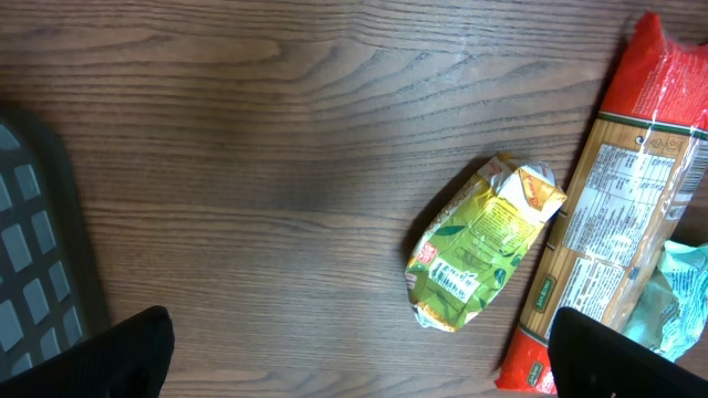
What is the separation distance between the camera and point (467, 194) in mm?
251

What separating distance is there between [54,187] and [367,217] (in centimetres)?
22.7

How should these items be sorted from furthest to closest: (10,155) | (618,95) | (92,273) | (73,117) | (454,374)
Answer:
(454,374) → (92,273) → (73,117) → (618,95) → (10,155)

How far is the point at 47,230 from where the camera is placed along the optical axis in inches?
9.22

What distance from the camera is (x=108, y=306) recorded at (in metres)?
0.314

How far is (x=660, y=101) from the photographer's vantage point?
22.3cm

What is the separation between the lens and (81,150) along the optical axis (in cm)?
27.0

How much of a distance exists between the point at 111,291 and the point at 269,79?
0.757ft

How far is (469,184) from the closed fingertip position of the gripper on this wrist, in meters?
0.188

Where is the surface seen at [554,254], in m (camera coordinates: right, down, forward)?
(0.156, 0.043, 0.281)

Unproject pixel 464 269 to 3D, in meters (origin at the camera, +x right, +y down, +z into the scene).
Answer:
(0.077, 0.050, 0.258)

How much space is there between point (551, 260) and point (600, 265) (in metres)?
0.033

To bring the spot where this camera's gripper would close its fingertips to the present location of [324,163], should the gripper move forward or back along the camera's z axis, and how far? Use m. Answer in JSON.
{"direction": "forward", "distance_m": 0.180}

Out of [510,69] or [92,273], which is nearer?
[510,69]

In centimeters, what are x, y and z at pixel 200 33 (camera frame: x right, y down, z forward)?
(-10.7, -11.4, 24.4)

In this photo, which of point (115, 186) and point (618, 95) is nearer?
point (618, 95)

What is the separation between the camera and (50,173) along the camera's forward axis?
247 mm

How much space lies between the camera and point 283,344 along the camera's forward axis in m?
0.329

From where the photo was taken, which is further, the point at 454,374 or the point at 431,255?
the point at 454,374

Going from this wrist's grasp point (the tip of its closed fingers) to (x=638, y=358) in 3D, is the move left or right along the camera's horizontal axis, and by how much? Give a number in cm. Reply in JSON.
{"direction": "right", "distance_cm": 5.2}

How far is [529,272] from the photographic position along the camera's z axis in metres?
0.306

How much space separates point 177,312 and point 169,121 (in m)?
0.168

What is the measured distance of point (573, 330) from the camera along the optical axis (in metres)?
0.079

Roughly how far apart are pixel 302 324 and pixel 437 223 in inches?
6.14

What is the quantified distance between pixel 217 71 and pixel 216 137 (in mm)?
47

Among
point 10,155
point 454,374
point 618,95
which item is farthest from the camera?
point 454,374

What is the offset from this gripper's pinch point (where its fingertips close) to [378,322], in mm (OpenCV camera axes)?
(21, 76, 227)
